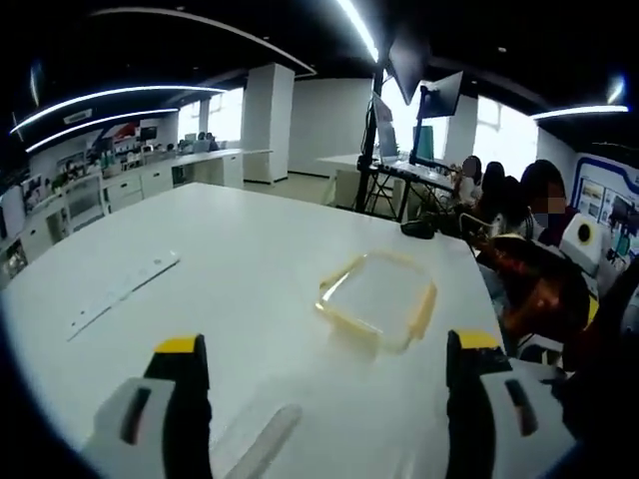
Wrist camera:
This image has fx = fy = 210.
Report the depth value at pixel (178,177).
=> 104.7 in
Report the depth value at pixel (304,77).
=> 162.7 in
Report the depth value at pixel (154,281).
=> 10.8 in
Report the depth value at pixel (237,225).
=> 19.7 in
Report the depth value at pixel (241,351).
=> 8.0 in
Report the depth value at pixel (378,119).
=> 23.4 in
